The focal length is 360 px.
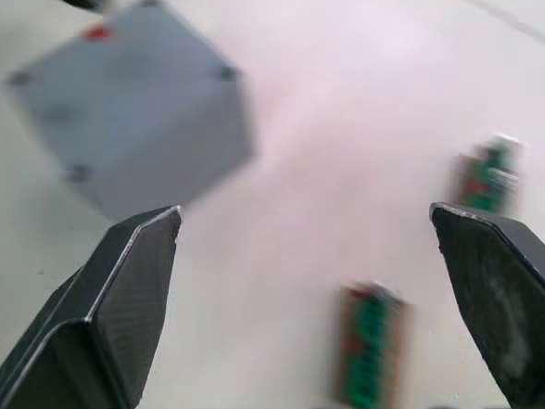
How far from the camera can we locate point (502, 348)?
71mm

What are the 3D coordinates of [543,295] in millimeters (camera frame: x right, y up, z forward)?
(45, -15, 60)

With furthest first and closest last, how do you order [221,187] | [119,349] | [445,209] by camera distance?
[221,187]
[445,209]
[119,349]

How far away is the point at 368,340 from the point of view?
0.498 feet

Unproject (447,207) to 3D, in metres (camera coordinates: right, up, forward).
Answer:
(0.045, -0.001, 0.092)

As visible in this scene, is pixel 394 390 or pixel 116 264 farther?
pixel 394 390

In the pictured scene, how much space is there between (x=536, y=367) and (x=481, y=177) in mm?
138

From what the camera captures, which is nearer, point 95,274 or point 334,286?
point 95,274

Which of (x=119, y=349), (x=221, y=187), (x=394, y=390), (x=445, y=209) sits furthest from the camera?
(x=221, y=187)

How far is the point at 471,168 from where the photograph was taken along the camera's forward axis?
186 mm

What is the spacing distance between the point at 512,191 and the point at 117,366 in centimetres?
18.9

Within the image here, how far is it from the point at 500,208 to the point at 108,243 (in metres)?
0.174

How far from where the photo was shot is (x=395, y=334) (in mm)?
152

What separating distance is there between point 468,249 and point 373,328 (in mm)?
82

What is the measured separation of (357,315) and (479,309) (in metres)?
0.085

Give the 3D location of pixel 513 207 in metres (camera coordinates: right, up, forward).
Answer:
(0.118, -0.001, 0.175)

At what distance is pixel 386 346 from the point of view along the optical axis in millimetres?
149

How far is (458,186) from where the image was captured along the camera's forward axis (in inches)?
7.21

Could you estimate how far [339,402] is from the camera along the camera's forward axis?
0.489 feet

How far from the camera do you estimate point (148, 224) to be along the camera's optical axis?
0.264 feet

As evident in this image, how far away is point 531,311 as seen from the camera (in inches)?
2.46

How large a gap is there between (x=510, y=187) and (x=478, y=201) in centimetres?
2.1

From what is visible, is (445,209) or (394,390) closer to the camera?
(445,209)
